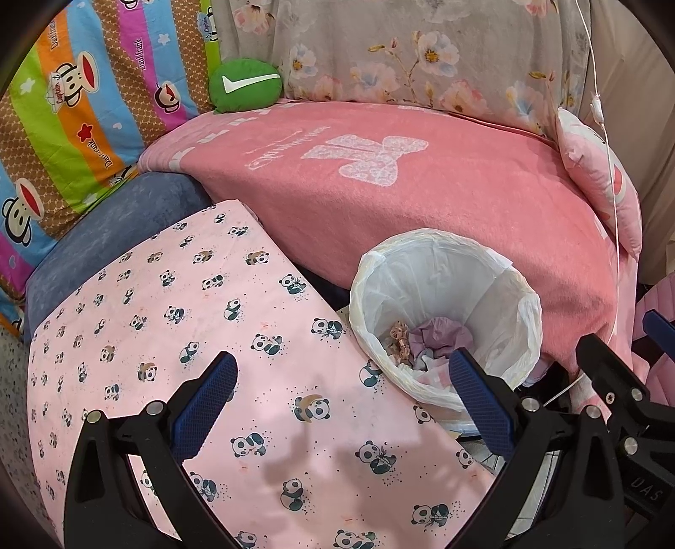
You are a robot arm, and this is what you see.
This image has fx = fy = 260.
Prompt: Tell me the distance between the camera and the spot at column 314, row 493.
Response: 169mm

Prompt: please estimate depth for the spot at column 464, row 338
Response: 399mm

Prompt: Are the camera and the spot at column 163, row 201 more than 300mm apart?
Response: yes

